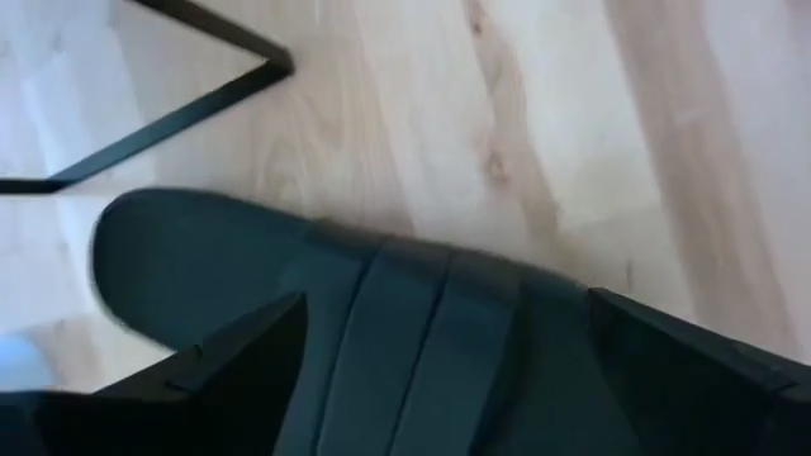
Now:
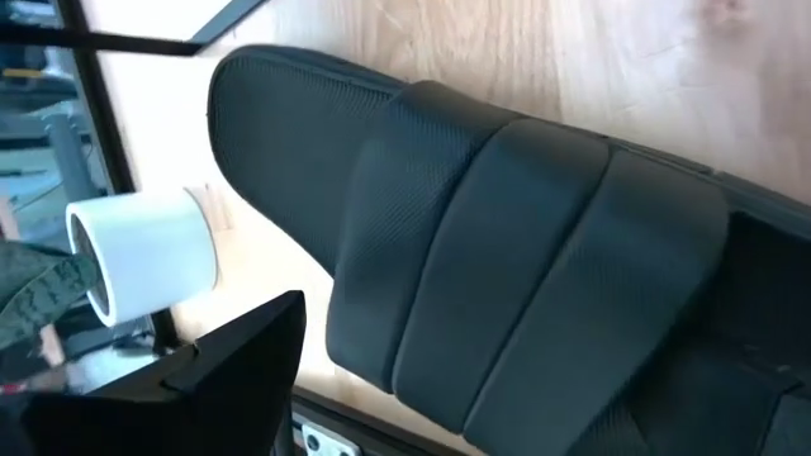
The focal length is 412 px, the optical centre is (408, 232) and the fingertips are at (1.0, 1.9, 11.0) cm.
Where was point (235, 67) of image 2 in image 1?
[126, 210]
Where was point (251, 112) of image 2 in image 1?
[143, 245]
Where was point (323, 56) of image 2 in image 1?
[218, 196]
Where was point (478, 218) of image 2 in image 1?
[374, 308]
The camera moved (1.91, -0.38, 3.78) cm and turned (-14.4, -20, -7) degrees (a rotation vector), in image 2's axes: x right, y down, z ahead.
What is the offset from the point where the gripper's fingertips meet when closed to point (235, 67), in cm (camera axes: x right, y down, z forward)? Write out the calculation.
Match in image 1: (126, 210)
Lens distortion: small
With the camera's turn undone = (126, 210) rotated by (14.4, 20, 7) degrees = (304, 90)
Disparity in x = 304 - 235 = 69 px
Pixels from centre = 304 - 408 = -104 px
Depth = (focal length * move right - pixels from centre * move ahead) / disparity = (412 * 1.91 - (-104) * 3.78) / 69 = (786.92 - (-393.12)) / 69 = 1180.04 / 69 = 17.1 cm
Right of the camera = (x - centre x) * depth / focal length = (235 - 408) * 17.1 / 412 = -7.2 cm
Down from the camera = (y - centre y) * depth / focal length = (67 - 232) * 17.1 / 412 = -6.8 cm
Offset = (right, down, depth) - fingertips = (-7.2, -6.8, 17.1) - (1.0, 1.9, 11.0) = (-8.2, -8.7, 6.1) cm
Between the fingers? no
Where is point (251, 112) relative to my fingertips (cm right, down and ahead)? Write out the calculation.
Match in image 1: (143, 245)
Lens distortion: small
With the camera's turn undone = (143, 245) rotated by (14.4, 20, 7) degrees = (317, 124)
Disparity in x = 317 - 251 = 66 px
Pixels from centre = 317 - 408 = -91 px
Depth = (focal length * move right - pixels from centre * move ahead) / disparity = (412 * 1.91 - (-91) * 3.78) / 66 = (786.92 - (-343.98)) / 66 = 1130.9 / 66 = 17.1 cm
Right of the camera = (x - centre x) * depth / focal length = (251 - 408) * 17.1 / 412 = -6.5 cm
Down from the camera = (y - centre y) * depth / focal length = (112 - 232) * 17.1 / 412 = -5.0 cm
Offset = (right, down, depth) - fingertips = (-6.5, -5.0, 17.1) - (1.0, 1.9, 11.0) = (-7.5, -6.9, 6.1) cm
Between the fingers? no
